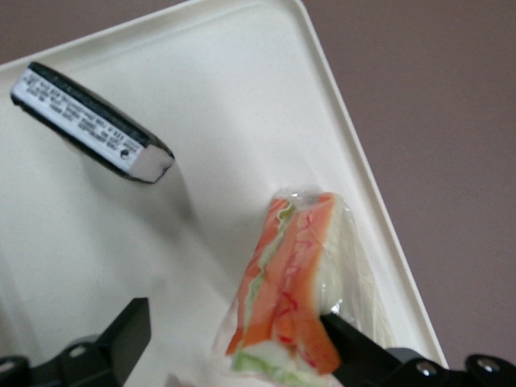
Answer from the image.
Would a ruler show the black-and-white packet at (92,120) as wider than 57 mm? Answer yes or no.
no

depth from camera for the black-and-white packet at (92,120)
Around 157 mm.

